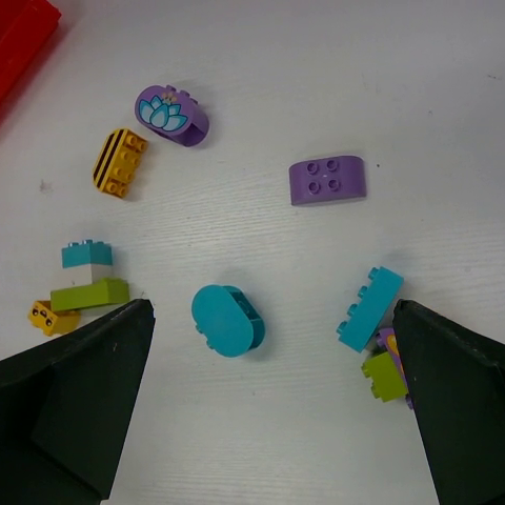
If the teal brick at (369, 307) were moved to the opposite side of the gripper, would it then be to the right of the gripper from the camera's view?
no

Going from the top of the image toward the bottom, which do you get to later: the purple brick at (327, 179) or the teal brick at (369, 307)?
the teal brick

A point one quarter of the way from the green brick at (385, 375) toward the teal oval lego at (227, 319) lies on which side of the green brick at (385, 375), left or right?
left

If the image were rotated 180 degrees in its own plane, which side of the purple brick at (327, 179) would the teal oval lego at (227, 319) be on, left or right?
right

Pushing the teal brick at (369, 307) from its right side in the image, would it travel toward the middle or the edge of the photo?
the middle

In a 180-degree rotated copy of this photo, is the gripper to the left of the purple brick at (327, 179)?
no

